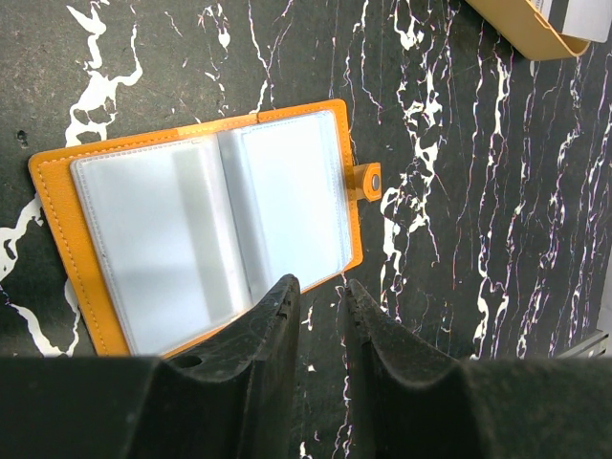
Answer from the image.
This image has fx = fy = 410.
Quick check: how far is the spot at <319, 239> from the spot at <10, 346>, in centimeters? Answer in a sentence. The 3D distance between the spot at <319, 239> and the spot at <10, 346> comes to 14.8 centimeters.
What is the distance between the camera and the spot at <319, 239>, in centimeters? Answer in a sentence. The estimated depth of the spot at <319, 239> from the camera is 23.7 centimeters.
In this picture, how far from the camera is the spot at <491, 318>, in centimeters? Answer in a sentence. From the viewpoint of this photo, the spot at <491, 318> is 40.9 centimeters away.
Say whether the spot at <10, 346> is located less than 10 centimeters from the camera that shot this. nope
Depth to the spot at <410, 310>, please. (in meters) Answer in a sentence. The camera sees the spot at <410, 310> at a depth of 0.322 meters.
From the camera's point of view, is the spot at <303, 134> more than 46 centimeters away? nope
